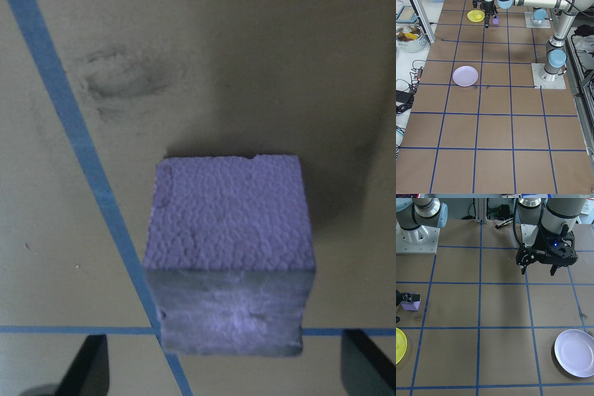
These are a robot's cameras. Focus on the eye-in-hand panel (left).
I'm about to grab the purple block at (228, 256). How wide is it? A rough figure will do.
Answer:
6 cm
Estimate how far from the lens the purple block at (228, 256) is. A rough figure will do.
Answer:
13 cm
What is the longest measurement of the purple block at (228, 256)? A rough figure will do.
Answer:
8 cm
